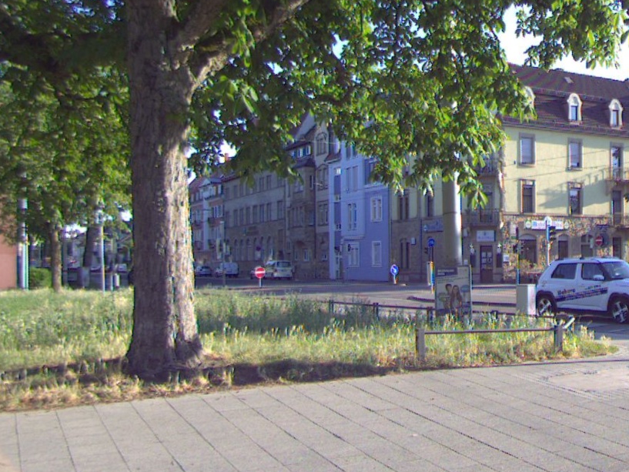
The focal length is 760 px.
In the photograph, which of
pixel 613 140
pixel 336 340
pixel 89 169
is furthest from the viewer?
pixel 613 140

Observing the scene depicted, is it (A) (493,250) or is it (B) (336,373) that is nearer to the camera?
(B) (336,373)

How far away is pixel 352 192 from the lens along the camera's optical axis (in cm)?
7226

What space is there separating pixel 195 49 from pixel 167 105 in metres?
0.73

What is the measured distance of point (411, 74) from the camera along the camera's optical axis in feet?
39.2

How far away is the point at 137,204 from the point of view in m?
8.29

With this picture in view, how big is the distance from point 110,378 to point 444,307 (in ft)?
23.8

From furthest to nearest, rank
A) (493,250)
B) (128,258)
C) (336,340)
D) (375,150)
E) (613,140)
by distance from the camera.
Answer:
1. (613,140)
2. (493,250)
3. (375,150)
4. (336,340)
5. (128,258)

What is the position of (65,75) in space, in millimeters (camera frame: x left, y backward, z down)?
(3302, -11458, -2118)

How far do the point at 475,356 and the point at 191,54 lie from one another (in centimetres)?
463

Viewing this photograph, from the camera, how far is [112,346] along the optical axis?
895 centimetres

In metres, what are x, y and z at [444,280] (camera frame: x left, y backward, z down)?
(-2.39, -13.82, 0.80)

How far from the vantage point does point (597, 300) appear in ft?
59.1

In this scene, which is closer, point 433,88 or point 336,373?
point 336,373

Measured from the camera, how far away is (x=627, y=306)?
688 inches

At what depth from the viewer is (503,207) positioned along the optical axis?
178 ft

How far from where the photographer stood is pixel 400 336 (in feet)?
36.1

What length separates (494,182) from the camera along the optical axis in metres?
54.4

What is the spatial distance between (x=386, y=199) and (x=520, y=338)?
186 ft

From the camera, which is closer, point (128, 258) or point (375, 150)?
point (128, 258)

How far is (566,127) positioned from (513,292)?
46626mm

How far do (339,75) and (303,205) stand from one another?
69478 mm

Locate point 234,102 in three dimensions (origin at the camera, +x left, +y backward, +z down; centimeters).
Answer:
(92, -973, -156)
